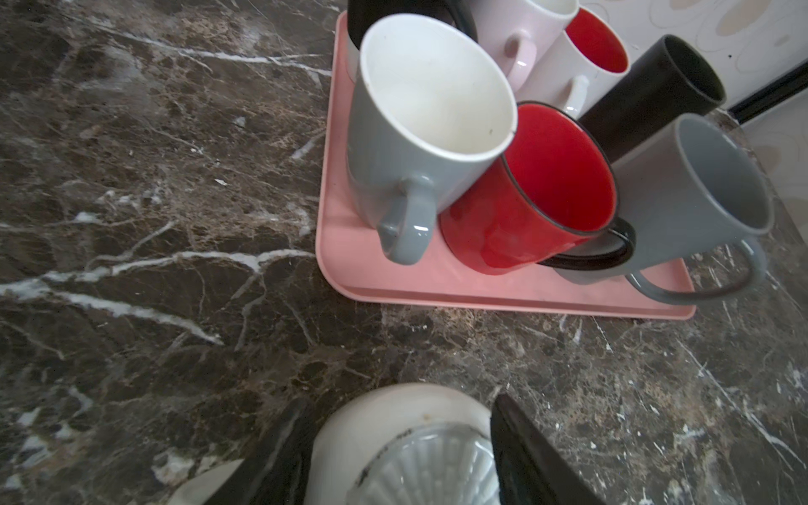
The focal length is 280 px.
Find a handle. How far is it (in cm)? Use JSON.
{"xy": [405, 228], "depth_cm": 11.6}
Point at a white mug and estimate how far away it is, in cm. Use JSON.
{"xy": [585, 64], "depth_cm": 23.6}
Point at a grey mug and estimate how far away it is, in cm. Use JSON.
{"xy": [691, 184], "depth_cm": 15.7}
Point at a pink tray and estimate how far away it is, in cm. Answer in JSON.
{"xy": [439, 281], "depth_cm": 21.3}
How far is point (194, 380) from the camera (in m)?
0.149
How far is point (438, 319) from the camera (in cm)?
20.6
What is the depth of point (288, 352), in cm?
16.8
